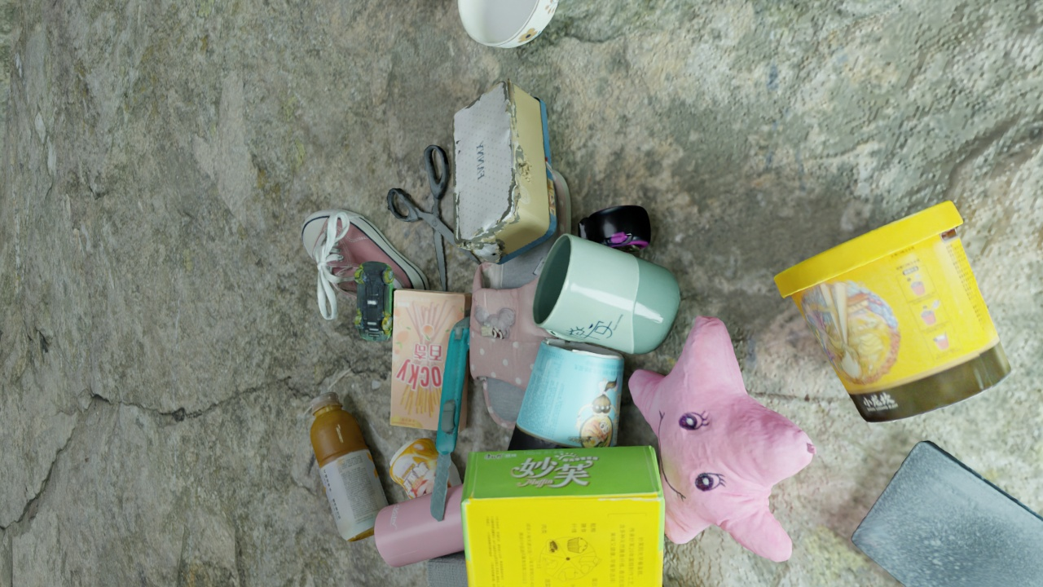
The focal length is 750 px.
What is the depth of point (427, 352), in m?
0.832
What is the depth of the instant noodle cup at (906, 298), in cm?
49.3
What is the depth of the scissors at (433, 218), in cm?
87.2
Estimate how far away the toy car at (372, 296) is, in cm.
84.8
